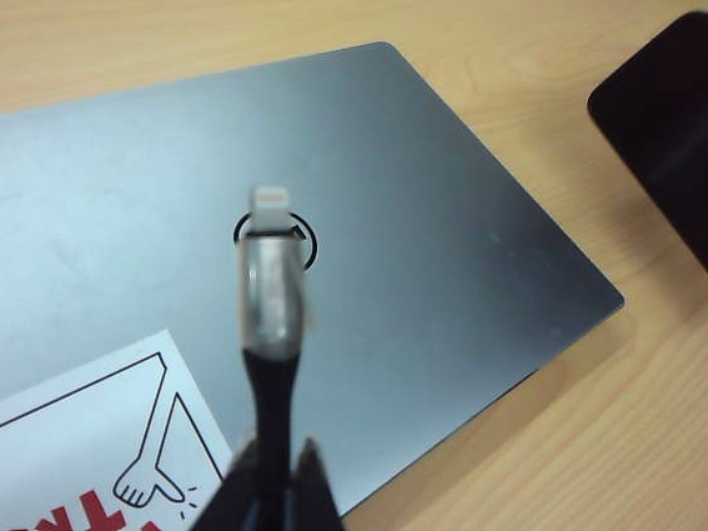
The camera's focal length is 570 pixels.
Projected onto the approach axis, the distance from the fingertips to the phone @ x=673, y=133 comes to 25 centimeters.
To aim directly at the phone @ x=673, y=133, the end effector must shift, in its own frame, down.
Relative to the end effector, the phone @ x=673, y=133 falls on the right.
